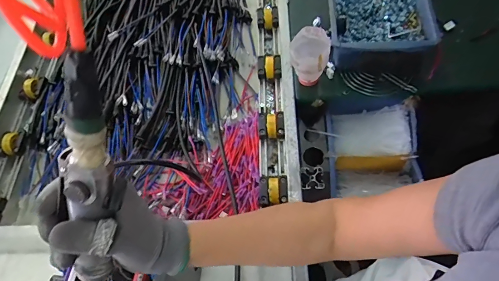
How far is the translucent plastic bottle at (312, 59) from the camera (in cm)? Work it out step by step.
Edges: (310, 25), (310, 86)
Actual size ~ 10.9 cm
Apparent size = 86 - 25 = 61 px
Focal length ~ 340 px
Distance = focal length * actual size / apparent size = 340 * 10.9 / 61 = 60.8 cm
